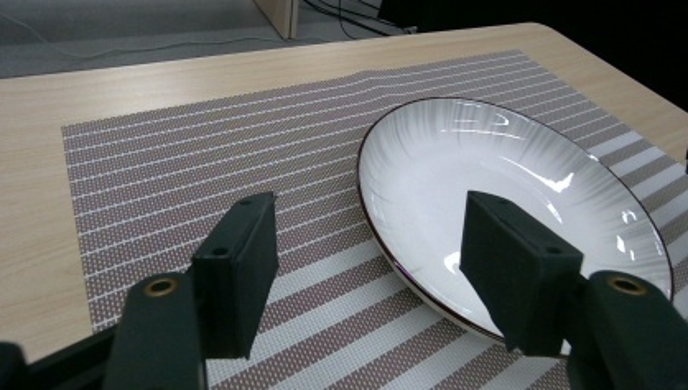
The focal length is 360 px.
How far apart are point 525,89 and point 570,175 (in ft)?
0.492

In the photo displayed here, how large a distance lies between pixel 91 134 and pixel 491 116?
0.901 feet

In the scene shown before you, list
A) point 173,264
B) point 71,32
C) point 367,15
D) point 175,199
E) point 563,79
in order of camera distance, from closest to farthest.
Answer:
point 173,264 < point 175,199 < point 563,79 < point 71,32 < point 367,15

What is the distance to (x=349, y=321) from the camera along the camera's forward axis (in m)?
0.178

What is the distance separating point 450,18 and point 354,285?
4.295ft

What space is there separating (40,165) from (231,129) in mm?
110

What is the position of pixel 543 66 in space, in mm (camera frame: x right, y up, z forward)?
(230, 147, 407)

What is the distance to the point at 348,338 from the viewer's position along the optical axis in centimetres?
17.3

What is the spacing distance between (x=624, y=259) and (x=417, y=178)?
13.0cm

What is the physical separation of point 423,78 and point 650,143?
0.744ft

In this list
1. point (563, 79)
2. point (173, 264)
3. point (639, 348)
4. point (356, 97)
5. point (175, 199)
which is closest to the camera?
point (639, 348)

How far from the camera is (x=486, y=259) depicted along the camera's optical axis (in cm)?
8.9

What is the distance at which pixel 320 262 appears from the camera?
7.73 inches

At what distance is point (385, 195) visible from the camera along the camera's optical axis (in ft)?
0.725

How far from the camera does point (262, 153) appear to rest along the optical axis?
0.241 meters

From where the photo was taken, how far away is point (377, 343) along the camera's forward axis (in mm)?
174

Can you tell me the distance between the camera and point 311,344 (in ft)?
0.551

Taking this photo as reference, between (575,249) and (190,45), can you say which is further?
(190,45)

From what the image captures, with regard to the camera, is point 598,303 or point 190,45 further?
point 190,45

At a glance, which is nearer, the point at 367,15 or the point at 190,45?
the point at 190,45

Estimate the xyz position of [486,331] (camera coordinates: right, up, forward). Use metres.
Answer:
(0.060, -0.058, 0.151)

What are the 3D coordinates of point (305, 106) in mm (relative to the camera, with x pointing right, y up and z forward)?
(-31, 70, 282)

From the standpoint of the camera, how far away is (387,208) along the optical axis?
0.217m
